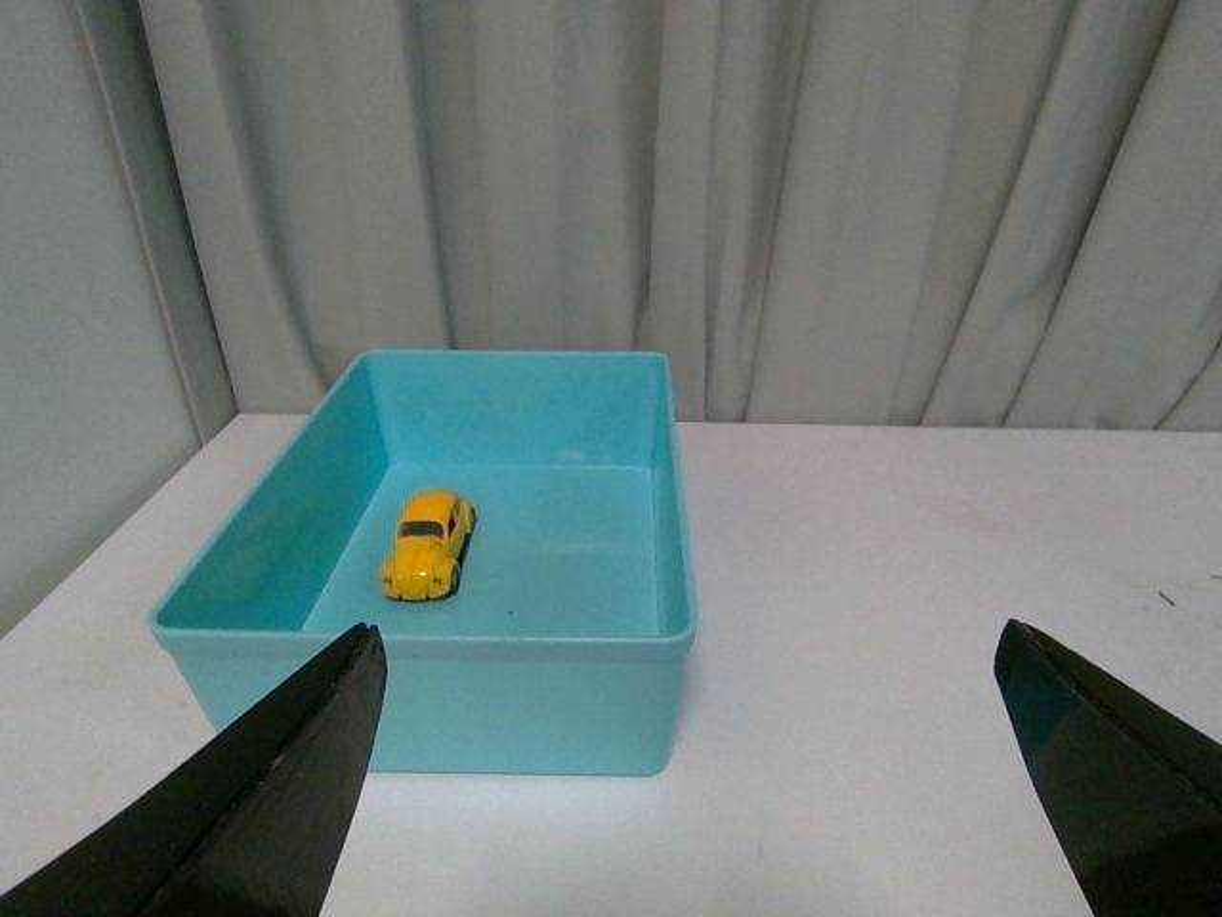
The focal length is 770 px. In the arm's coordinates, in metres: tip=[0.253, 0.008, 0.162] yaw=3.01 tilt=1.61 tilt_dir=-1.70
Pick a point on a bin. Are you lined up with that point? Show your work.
Bin: pixel (650, 660)
Going straight down, the gripper lands: below the image
Offset right in the image: about 0.010 m
Offset up in the image: about 0.161 m
Image right, in the arm's axes = (cos(yaw), sin(yaw)) = (cos(3.01), sin(3.01)) = (-0.991, 0.131)
Image up, in the arm's axes = (-sin(yaw), cos(yaw)) = (-0.131, -0.991)
Move = offset right * image right + offset up * image up = 0.010 * (-0.991, 0.131) + 0.161 * (-0.131, -0.991) = (-0.031, -0.158) m
Goal = tip + move = (0.253, 0.008) + (-0.031, -0.158) = (0.222, -0.150) m
Distance to move = sqrt((-0.031)^2 + (-0.158)^2) = 0.161 m
Lined up (within 0.02 m)? 0.161 >= 0.02, so no
